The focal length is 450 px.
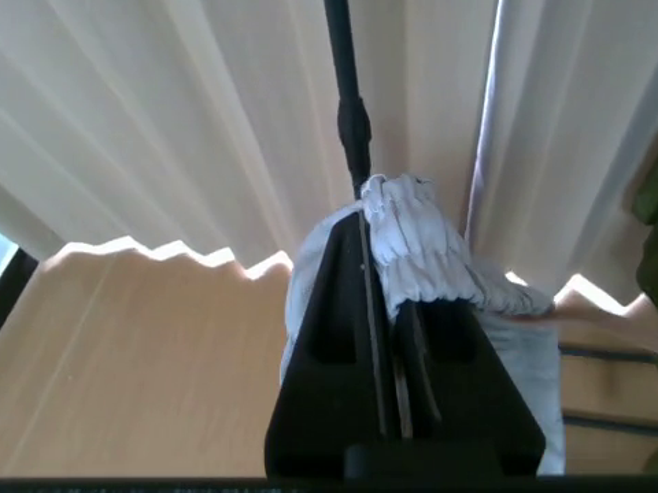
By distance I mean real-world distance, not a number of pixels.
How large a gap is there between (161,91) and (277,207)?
37.2 cm

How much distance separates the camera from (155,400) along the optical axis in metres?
1.247

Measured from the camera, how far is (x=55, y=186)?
3.879 feet

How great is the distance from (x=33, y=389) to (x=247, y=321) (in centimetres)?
66.8

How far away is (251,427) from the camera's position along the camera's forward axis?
116.2cm

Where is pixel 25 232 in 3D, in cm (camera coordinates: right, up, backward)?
(-94.6, 4.5, -140.9)

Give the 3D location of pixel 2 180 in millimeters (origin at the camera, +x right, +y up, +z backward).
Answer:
(-864, 176, -1195)

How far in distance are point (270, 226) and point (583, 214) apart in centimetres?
76.0

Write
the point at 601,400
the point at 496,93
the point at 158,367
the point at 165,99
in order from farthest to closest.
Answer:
the point at 158,367, the point at 601,400, the point at 165,99, the point at 496,93

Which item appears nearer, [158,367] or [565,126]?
[565,126]

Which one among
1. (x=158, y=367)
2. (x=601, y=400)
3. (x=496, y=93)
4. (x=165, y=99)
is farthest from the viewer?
(x=158, y=367)

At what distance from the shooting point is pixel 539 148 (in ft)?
2.550

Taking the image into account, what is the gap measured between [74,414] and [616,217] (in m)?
1.460

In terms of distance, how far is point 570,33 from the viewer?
595 millimetres

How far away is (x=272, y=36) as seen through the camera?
2.271ft

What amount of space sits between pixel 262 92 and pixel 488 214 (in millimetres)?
519

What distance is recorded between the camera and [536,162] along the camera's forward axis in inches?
31.69

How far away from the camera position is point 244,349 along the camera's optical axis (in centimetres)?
127.3

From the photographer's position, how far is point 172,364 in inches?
50.84

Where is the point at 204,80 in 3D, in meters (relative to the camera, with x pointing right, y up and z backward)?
(-0.218, 0.295, -0.793)

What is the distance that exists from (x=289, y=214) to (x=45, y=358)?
929 millimetres

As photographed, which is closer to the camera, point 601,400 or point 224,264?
point 601,400

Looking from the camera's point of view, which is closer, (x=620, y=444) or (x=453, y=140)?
(x=453, y=140)
